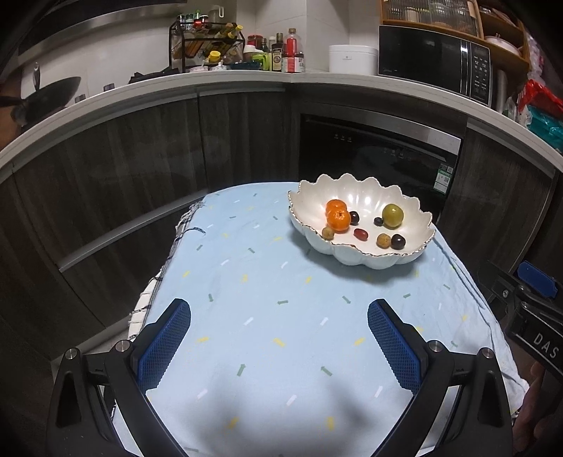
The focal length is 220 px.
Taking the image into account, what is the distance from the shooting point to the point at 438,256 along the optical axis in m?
0.34

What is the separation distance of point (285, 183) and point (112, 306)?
727mm

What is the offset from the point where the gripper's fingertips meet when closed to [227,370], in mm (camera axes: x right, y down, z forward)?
(-58, 114, 80)

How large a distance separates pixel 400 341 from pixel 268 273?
273 mm

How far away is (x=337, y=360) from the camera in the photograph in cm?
22.0

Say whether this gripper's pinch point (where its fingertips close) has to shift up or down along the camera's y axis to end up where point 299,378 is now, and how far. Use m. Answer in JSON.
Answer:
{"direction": "down", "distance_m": 0.118}

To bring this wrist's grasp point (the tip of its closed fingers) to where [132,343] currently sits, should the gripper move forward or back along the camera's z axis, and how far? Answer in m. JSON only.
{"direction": "back", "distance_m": 0.065}

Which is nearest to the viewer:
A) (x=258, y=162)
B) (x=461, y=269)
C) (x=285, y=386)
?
(x=285, y=386)

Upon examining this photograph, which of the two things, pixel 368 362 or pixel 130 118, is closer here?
pixel 368 362

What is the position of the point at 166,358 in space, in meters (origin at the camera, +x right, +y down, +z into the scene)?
(-0.049, 0.052, 0.076)

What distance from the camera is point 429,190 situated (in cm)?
51.7

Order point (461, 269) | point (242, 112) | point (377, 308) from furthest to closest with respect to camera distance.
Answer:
point (242, 112)
point (461, 269)
point (377, 308)

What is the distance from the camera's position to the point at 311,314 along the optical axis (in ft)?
0.90

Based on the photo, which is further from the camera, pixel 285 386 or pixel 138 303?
pixel 138 303

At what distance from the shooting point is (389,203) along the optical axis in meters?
0.44

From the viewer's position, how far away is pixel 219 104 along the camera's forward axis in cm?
55.2

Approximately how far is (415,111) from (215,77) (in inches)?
22.65

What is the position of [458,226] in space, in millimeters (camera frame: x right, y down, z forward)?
(540, -42, 478)

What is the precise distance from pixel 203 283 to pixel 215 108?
1.741ft

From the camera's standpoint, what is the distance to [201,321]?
0.26m

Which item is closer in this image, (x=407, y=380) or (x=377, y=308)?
(x=407, y=380)

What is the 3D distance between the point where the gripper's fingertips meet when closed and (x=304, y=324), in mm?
155

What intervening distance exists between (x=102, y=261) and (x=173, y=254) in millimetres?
382

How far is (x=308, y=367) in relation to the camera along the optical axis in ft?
0.71

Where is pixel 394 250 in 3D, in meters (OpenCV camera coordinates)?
(0.216, 0.018, 0.360)

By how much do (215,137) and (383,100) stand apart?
20.97 inches

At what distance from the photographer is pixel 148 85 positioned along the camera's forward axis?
0.37 meters
